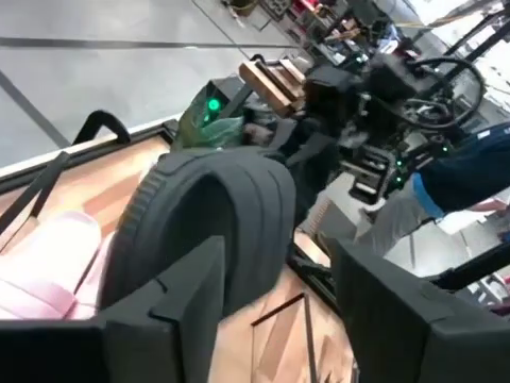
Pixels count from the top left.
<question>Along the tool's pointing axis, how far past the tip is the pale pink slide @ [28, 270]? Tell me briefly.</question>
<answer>Something like 8.8 inches.</answer>
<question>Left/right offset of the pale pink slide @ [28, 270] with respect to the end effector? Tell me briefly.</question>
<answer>Maybe 10.1 inches left.</answer>
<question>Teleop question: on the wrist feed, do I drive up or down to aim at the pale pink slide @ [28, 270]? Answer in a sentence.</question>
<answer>Nudge it down.</answer>
